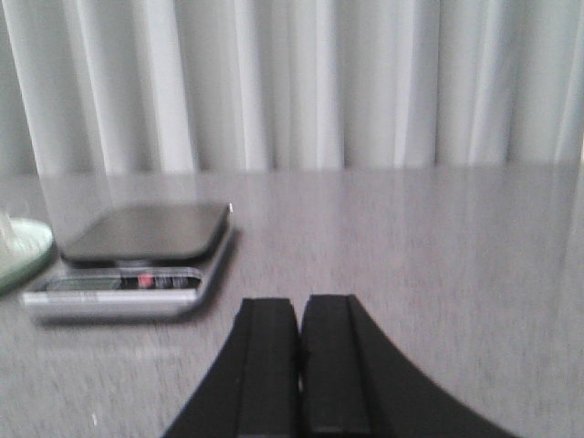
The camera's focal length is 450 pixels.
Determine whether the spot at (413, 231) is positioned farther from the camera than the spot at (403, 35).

no

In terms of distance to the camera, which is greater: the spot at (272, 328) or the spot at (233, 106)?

the spot at (233, 106)

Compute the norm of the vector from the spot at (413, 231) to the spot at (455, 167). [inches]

approximately 12.4 inches

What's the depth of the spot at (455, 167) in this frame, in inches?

approximately 30.7 inches

